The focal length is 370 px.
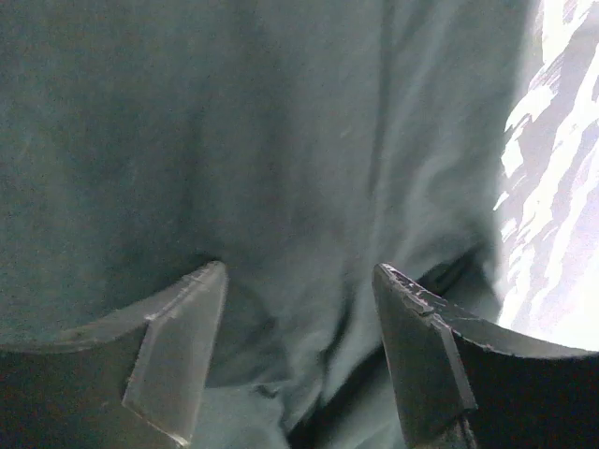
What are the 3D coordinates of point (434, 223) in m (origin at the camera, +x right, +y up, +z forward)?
(0.069, 0.002, 0.188)

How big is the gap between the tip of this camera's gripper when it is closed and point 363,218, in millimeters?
44

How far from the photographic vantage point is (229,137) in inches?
5.28

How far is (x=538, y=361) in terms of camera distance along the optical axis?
0.047m

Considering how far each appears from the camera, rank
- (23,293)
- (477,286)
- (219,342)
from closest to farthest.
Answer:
(23,293), (219,342), (477,286)

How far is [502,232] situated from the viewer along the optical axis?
22.9cm

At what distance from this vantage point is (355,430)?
0.691 feet

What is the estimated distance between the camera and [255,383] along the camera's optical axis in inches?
6.87

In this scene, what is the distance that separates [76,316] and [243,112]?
95mm

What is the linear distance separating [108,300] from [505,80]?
20.8 cm

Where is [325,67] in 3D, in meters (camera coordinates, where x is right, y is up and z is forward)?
(0.009, 0.062, 0.142)

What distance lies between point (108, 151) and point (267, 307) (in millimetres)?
89

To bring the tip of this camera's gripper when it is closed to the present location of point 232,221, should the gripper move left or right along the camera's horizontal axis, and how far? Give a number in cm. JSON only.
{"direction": "left", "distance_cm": 2.5}

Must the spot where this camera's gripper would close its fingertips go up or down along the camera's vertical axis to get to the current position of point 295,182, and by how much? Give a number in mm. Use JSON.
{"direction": "up", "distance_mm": 38}

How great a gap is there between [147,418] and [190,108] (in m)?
0.095

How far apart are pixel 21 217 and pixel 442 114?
0.173 meters

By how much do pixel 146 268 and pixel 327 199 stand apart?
7.8cm

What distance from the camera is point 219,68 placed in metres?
0.126

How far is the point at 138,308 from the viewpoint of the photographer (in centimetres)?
9.6

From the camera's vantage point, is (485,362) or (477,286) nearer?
(485,362)

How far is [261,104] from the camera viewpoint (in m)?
0.136

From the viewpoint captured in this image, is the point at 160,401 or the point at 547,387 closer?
the point at 547,387

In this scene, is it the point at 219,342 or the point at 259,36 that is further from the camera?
the point at 219,342

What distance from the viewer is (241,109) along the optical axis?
133 millimetres

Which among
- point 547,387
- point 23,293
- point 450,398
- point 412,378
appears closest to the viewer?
point 547,387

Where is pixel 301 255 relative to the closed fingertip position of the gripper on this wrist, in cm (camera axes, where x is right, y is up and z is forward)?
(0.2, 0.7, 1.3)

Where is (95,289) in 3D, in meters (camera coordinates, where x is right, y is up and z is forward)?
(-0.074, -0.022, 0.131)
